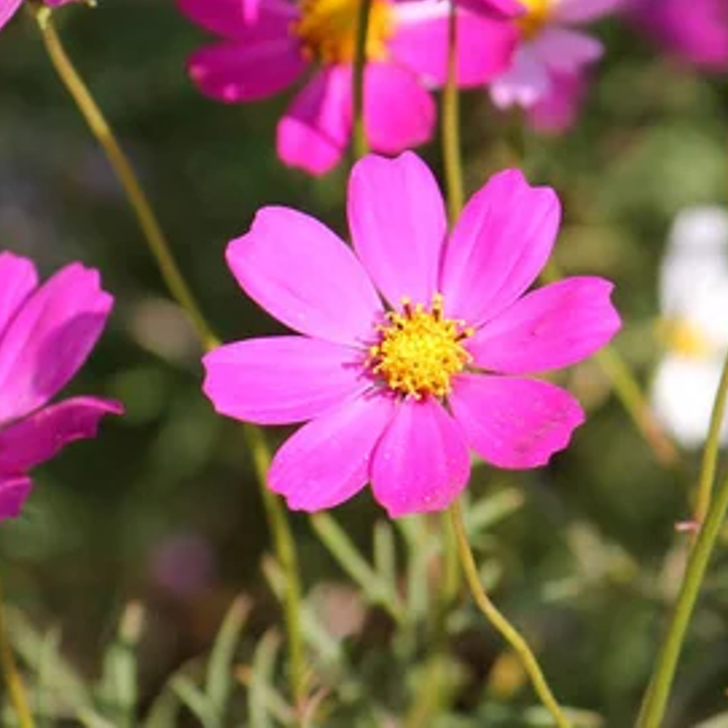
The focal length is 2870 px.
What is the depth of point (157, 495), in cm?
77.4
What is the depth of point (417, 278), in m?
0.461
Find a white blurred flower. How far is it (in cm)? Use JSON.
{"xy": [713, 323], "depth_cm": 73.4}
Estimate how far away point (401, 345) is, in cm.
45.7
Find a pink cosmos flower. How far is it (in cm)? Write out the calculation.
Pixel: (409, 337)
Opposite edges: (216, 406), (597, 278)
Size in the image = √((597 - 216)² + (406 - 278)²) = 402 px
Actual size ≈ 6.4 cm
Depth = focal length × actual size / size in the image = 2870 × 6.4 / 402 = 45.7 cm
